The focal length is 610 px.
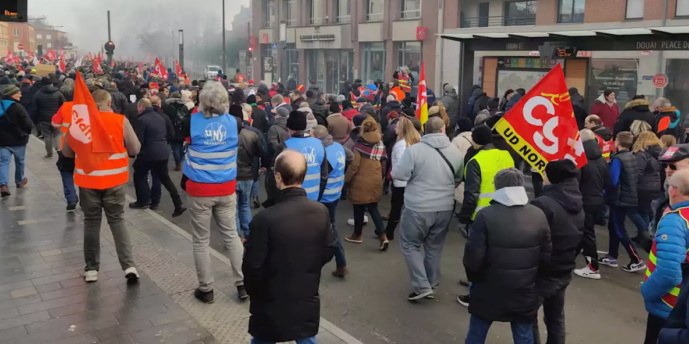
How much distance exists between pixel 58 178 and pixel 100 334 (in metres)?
7.51

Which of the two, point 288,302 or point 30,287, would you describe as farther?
point 30,287

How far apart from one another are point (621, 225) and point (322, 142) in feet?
12.2

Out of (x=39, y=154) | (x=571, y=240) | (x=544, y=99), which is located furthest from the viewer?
(x=39, y=154)

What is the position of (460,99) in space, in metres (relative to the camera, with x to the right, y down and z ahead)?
(3.45, -2.16, 18.34)

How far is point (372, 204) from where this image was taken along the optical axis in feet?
26.6

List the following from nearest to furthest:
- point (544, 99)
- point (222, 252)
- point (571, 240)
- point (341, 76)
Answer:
point (571, 240), point (544, 99), point (222, 252), point (341, 76)

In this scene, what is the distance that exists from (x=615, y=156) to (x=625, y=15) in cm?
1780

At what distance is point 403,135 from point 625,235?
292cm

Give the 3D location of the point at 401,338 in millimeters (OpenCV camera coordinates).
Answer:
(500, 1455, 5358)

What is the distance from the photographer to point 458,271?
724 cm

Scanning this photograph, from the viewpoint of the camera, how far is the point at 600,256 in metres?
7.94

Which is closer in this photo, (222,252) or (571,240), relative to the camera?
(571,240)

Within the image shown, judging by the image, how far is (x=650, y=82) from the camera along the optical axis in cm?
1784

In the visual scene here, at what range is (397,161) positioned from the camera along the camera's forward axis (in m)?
7.99

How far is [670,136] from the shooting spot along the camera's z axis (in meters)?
8.24

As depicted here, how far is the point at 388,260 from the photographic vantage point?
764cm

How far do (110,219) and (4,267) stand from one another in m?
1.51

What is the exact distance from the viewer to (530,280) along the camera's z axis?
4.17 m

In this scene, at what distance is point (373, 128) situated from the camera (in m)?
7.96

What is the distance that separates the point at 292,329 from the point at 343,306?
2567mm

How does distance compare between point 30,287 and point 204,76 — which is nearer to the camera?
point 30,287

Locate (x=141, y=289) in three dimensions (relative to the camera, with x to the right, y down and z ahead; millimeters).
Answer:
(-2006, 1156, 6040)
